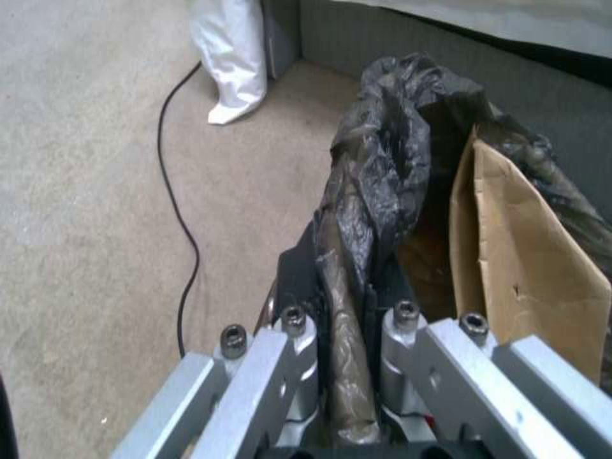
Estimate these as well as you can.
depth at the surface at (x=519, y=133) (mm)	167
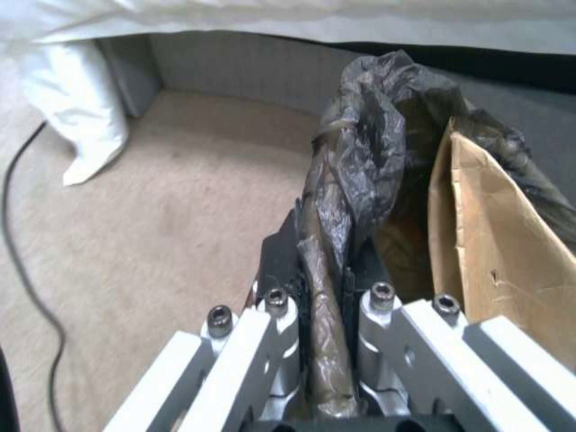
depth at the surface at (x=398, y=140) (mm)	131
